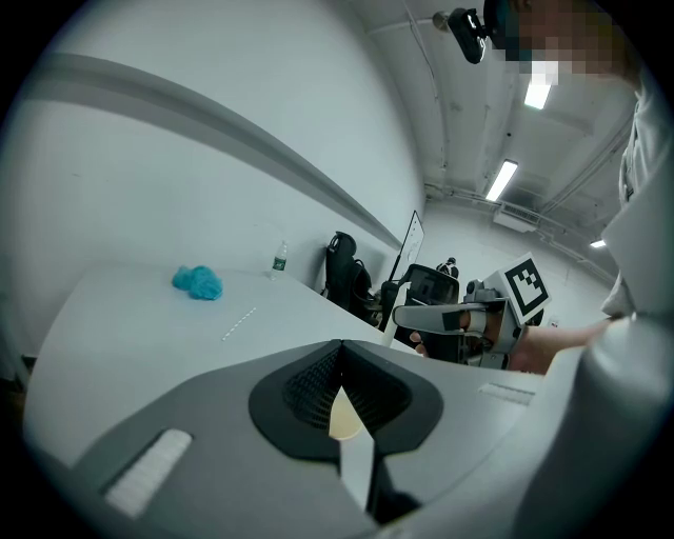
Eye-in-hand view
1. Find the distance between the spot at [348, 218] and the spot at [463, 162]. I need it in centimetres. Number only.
280.4
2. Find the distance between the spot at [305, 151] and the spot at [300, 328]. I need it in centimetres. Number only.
97.3
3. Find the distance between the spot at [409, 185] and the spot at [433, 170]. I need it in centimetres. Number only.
97.9
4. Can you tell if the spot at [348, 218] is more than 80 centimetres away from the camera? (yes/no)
yes
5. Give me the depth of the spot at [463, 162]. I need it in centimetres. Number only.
226.1
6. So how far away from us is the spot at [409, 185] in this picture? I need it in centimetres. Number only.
248.0
